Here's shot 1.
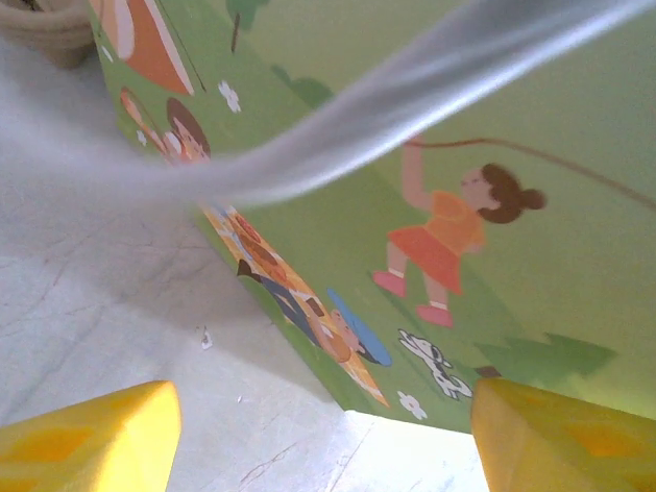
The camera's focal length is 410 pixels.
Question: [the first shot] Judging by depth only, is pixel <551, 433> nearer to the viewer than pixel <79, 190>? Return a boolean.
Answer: True

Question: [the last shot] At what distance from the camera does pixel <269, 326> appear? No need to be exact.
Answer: I'd say 0.23 meters.

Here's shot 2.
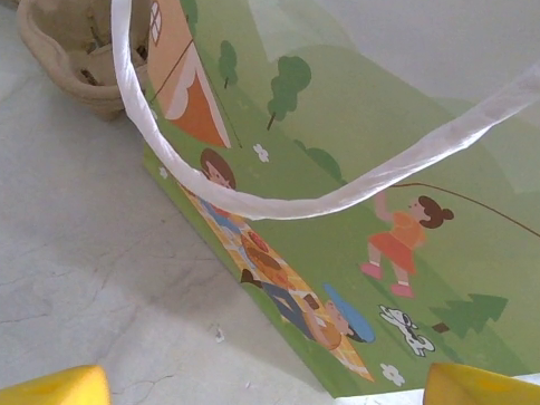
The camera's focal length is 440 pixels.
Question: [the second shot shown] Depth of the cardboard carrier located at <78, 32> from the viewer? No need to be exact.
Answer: I'd estimate 0.32 meters.

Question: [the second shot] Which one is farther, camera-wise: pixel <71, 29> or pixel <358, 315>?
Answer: Looks like pixel <71, 29>.

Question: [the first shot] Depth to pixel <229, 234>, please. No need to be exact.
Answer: It's roughly 0.20 meters from the lens.

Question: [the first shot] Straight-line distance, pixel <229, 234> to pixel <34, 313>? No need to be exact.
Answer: 0.10 meters

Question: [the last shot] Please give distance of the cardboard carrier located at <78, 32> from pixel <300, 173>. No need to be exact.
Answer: I'd say 0.25 meters.

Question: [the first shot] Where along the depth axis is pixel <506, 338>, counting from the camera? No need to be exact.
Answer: The depth is 0.09 meters.

